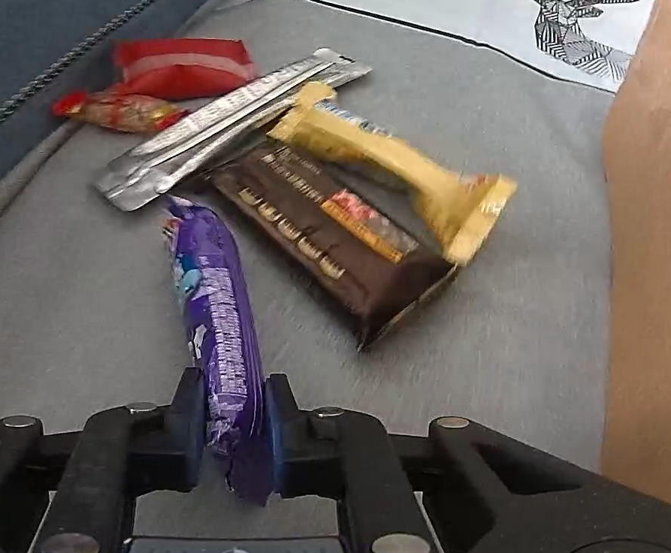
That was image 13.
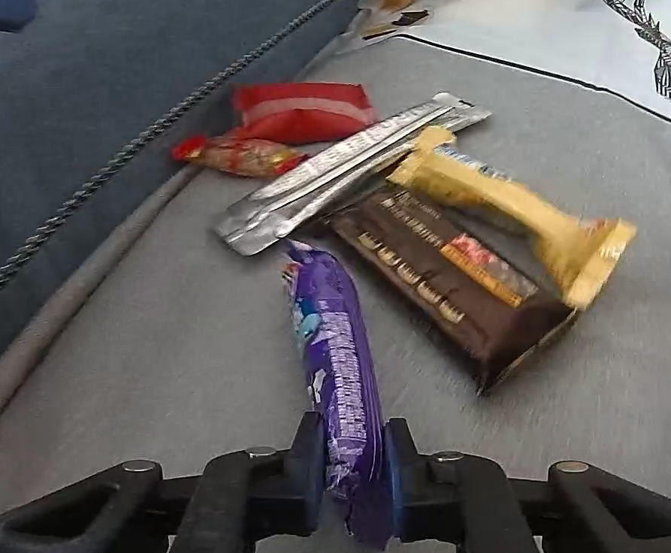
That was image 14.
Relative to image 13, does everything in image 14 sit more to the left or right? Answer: right
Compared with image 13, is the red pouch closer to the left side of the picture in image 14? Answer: no
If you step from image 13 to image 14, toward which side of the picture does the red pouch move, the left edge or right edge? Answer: right edge
